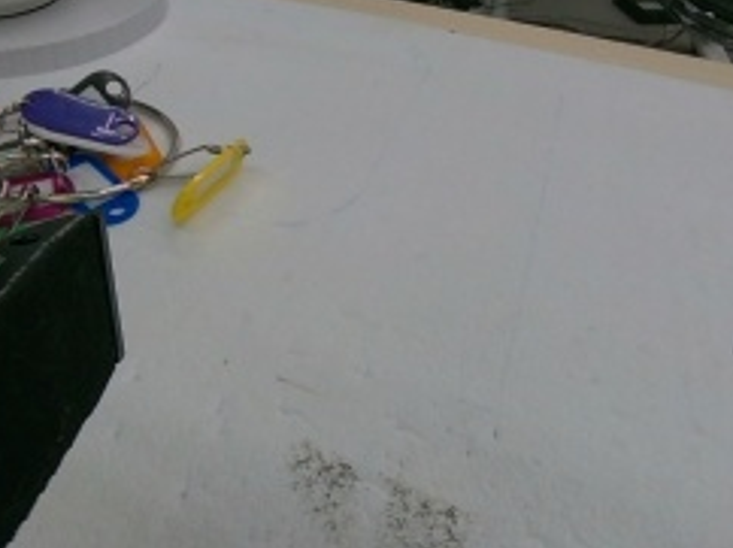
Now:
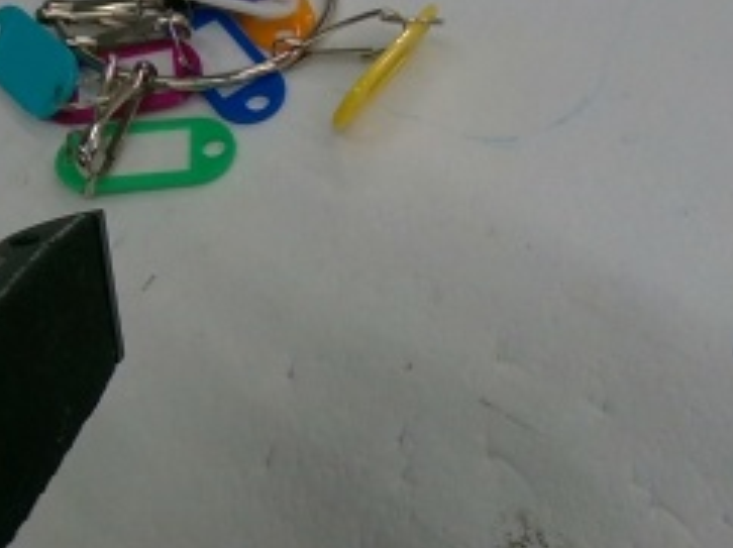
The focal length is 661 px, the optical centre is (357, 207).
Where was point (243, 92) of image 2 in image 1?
[106, 205]
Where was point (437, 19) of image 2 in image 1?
[248, 149]
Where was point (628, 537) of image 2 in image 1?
[381, 448]
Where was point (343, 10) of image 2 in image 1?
[183, 149]
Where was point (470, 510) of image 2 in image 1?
[269, 445]
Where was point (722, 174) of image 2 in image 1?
[446, 233]
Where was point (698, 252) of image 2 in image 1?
[429, 279]
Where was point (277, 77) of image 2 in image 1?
[132, 194]
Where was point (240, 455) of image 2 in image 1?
[95, 431]
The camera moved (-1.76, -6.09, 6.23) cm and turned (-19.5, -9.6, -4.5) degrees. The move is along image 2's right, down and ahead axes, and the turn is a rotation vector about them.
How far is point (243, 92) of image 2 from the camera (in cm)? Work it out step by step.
Match in image 1: (106, 205)
Lens distortion: small
With the camera's turn undone = (106, 205) rotated by (19.5, 9.6, 4.5) degrees = (225, -40)
Disparity in y = -40 − 92 = -132 px
Pixels from centre = -40 − 207 = -247 px
Depth = (focal length × move down − pixels from centre × move ahead) ÷ disparity = (661 × (-6.09) − (-247) × 6.23) ÷ (-132) = (-4025.49 − (-1538.81)) ÷ (-132) = -2486.68 ÷ (-132) = 18.8 cm
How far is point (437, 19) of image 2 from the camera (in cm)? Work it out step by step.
Match in image 1: (248, 149)
Lens distortion: small
With the camera's turn undone = (248, 149) rotated by (19.5, 9.6, 4.5) degrees = (370, -97)
Disparity in y = -97 − 19 = -116 px
Pixels from centre = -97 − 207 = -304 px
Depth = (focal length × move down − pixels from centre × move ahead) ÷ disparity = (661 × (-6.09) − (-304) × 6.23) ÷ (-116) = (-4025.49 − (-1893.92)) ÷ (-116) = -2131.57 ÷ (-116) = 18.4 cm
